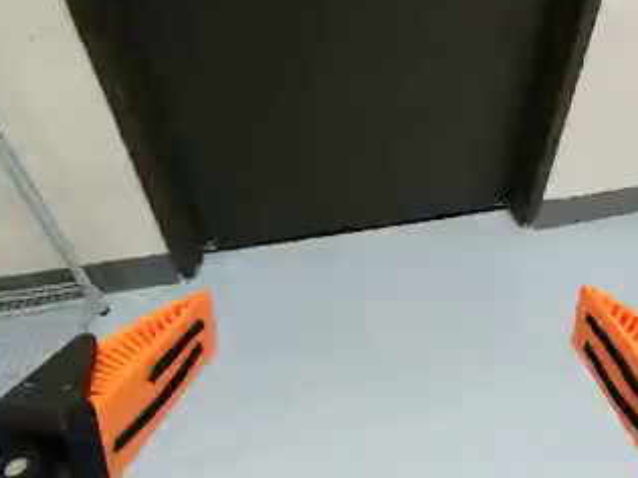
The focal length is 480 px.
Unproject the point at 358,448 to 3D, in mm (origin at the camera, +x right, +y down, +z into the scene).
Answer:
(80, 406, 984)

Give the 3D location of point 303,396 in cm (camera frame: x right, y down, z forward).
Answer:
(-2.8, 32.9, 107.1)

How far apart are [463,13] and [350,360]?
81.0 cm

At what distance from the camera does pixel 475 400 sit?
3.359ft

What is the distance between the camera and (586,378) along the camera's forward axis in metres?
1.033

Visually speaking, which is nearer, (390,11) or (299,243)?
(390,11)

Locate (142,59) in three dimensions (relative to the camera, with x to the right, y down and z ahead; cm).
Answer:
(-35.4, -36.5, 99.7)

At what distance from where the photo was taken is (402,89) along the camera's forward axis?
1114 millimetres

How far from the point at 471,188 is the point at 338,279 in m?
0.472

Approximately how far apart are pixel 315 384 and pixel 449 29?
2.725 feet

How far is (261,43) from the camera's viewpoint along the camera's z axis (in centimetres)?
101.5

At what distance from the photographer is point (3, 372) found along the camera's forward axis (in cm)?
118.3

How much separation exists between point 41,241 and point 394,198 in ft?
2.859

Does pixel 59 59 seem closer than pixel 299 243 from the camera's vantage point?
Yes

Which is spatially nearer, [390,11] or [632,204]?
[390,11]

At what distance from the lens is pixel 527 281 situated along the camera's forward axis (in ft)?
4.030

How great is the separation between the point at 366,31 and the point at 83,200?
75.0 centimetres

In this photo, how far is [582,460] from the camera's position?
92.0 centimetres

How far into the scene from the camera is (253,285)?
1299 millimetres

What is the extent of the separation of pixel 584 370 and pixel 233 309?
834mm

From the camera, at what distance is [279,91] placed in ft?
3.637
